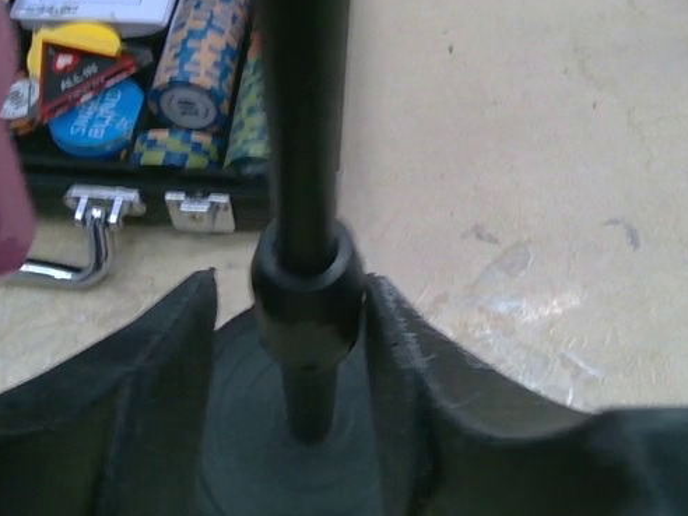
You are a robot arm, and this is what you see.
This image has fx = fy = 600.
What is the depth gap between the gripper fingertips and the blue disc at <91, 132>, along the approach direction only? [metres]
Ignoring sideways offset, the blue disc at <91, 132> is ahead of the fingertips along the gripper's axis by 0.143m.
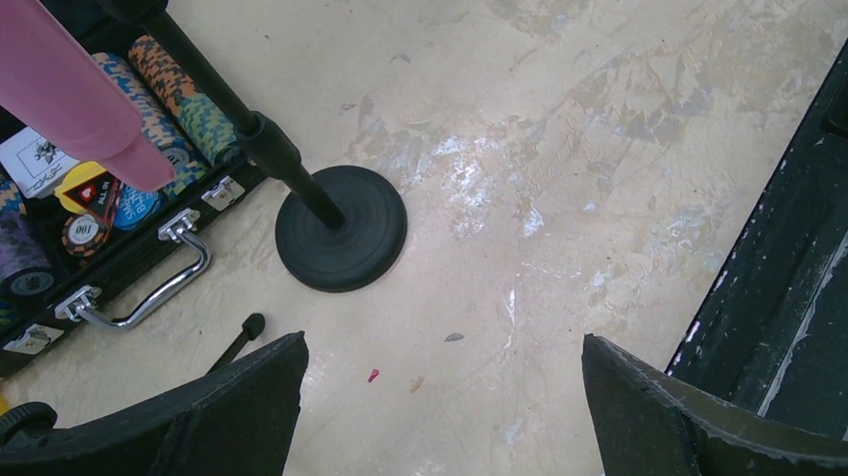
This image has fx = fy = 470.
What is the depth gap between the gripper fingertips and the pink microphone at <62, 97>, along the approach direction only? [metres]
Ignoring sideways offset, the pink microphone at <62, 97> is ahead of the fingertips along the gripper's axis by 0.069m.
